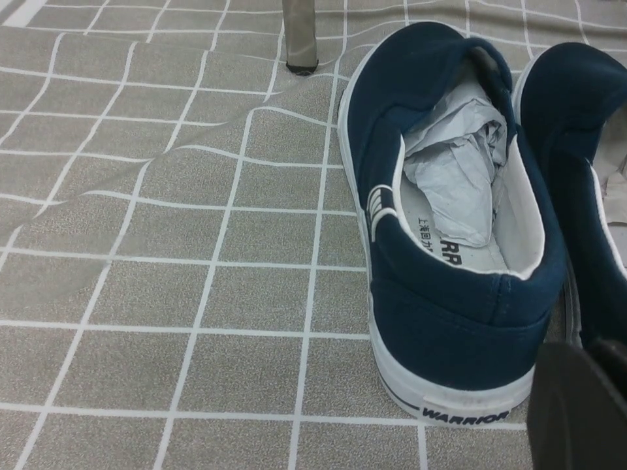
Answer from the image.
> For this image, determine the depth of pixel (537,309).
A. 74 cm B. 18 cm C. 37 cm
B
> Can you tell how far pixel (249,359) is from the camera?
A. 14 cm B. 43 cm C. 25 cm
C
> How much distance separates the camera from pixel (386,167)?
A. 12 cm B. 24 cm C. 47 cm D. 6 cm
B
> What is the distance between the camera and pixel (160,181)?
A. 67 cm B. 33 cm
B
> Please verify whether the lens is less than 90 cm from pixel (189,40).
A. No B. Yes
B
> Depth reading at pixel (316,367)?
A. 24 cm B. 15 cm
A
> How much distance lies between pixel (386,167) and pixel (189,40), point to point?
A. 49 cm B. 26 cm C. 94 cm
B
